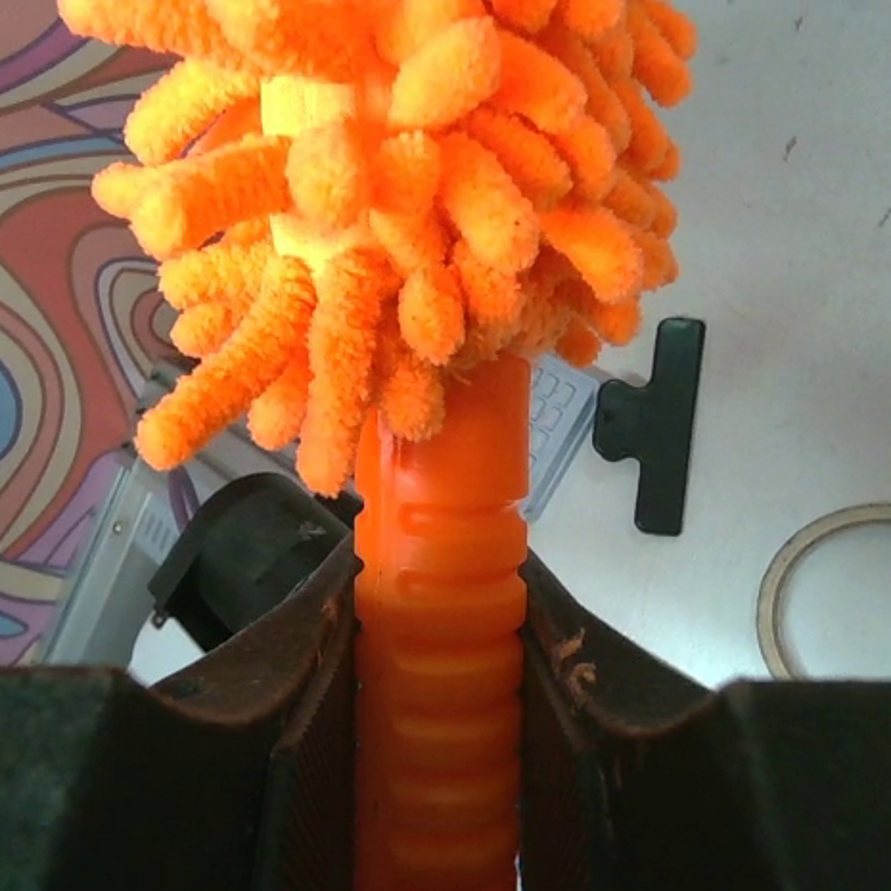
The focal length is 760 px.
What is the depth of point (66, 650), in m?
0.58
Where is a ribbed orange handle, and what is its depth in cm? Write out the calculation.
Location: (439, 527)
Edges: (360, 636), (519, 639)
Size in pixels = √((519 − 360)² + (639 − 636)²) = 159 px
Physical size ≈ 2.2 cm
Depth = focal length × physical size / size in pixels = 760 × 2.2 / 159 = 10.5 cm
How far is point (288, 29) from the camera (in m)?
0.08
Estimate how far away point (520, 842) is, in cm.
10.3
